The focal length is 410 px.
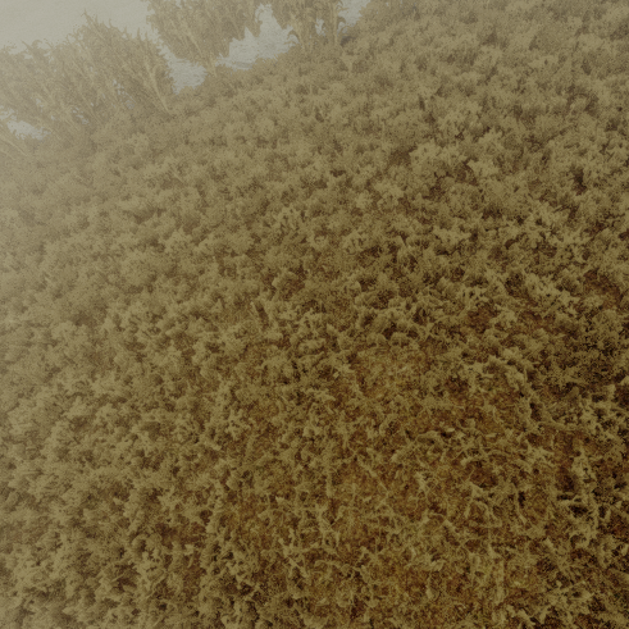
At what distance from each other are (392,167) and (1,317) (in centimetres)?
952

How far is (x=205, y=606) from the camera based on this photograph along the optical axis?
5816 mm

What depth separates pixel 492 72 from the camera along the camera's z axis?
31.7 feet

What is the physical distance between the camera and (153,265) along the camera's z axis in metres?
9.02

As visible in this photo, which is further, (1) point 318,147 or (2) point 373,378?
(1) point 318,147

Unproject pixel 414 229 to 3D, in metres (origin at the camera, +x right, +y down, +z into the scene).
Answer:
(1.98, -1.72, 8.15)

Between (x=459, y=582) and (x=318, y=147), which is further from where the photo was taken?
(x=318, y=147)

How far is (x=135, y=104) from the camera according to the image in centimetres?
1114

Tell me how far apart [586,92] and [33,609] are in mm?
13652

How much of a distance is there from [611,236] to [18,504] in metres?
11.2

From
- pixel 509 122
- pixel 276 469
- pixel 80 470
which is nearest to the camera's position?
pixel 276 469

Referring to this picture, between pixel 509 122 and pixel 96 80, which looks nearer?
pixel 509 122

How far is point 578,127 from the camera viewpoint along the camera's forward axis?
27.2 feet

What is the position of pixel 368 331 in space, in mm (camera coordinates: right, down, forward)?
(943, 264, 7399)

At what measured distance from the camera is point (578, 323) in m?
6.70

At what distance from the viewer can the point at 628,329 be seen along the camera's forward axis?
678cm

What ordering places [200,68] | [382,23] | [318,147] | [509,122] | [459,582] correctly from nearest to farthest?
1. [459,582]
2. [509,122]
3. [318,147]
4. [382,23]
5. [200,68]

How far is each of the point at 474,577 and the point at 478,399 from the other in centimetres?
238

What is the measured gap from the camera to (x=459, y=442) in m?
6.58

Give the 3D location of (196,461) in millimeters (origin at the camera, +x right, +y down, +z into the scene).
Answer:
(-2012, 2459, 7120)

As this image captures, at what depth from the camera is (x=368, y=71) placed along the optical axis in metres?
10.1

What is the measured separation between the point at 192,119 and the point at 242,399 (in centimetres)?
761

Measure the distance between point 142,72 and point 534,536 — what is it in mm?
12303
